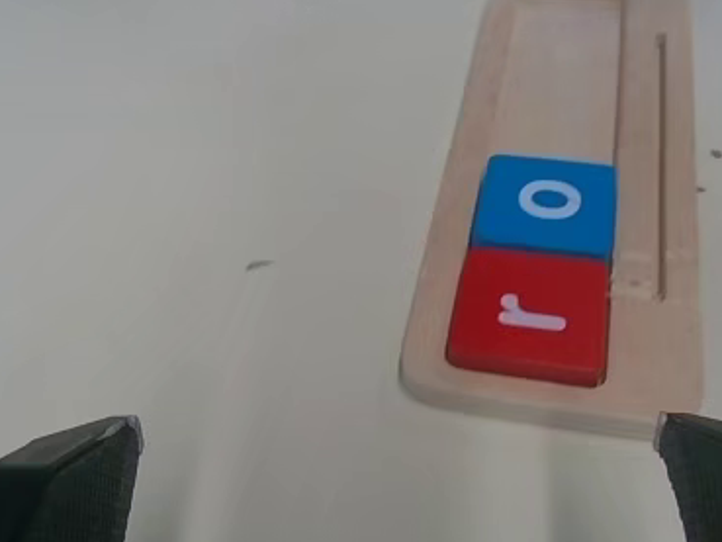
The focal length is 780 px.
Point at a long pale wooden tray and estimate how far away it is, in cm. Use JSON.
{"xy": [580, 75], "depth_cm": 21.6}
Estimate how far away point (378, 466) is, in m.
0.151
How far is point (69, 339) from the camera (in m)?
0.178
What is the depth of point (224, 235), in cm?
19.4
